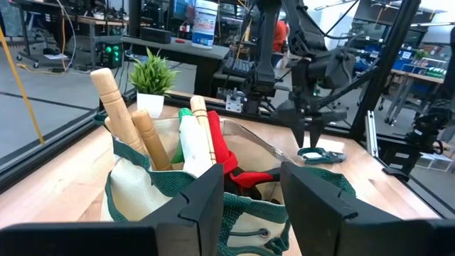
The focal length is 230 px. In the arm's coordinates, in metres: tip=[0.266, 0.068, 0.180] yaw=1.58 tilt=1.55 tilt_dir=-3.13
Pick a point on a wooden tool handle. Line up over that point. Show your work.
Wooden tool handle: at (103, 80)
Going straight down, the gripper lands: below the image
Error right in the image ≈ -0.119 m
Error up in the image ≈ 0.097 m
Image right, in the arm's axes = (cos(yaw), sin(yaw)) = (cos(1.58), sin(1.58)) = (-0.009, 1.000)
Image up, in the arm's axes = (-sin(yaw), cos(yaw)) = (-1.000, -0.009)
Move = error right × image right + error up × image up = -0.119 × (-0.009, 1.000) + 0.097 × (-1.000, -0.009) = (-0.096, -0.120) m
Goal = tip + move = (0.266, 0.068) + (-0.096, -0.120) = (0.170, -0.052) m
Distance to move = √((-0.096)² + (-0.120)²) = 0.154 m
Lined up before the move (within 0.02 m)? 0.154 ≥ 0.02, so no
